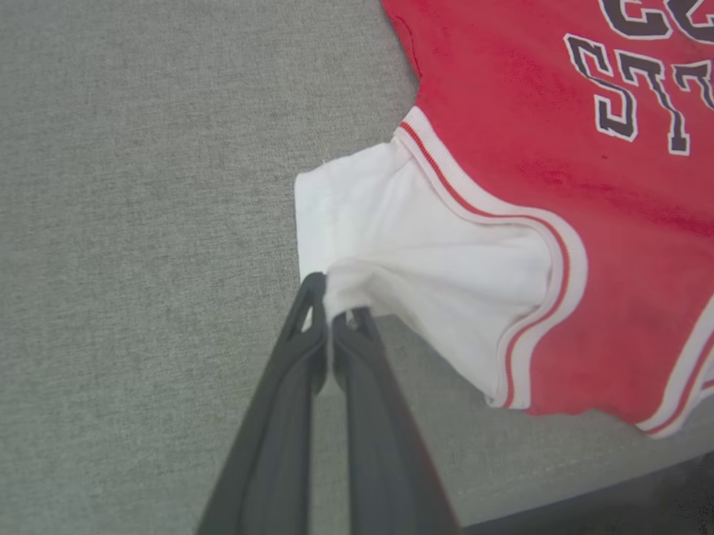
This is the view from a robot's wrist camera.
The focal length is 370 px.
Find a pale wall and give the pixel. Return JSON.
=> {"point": null}
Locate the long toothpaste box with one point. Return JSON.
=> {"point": null}
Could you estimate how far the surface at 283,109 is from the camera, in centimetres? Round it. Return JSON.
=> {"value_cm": 17}
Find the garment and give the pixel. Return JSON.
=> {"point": [616, 193]}
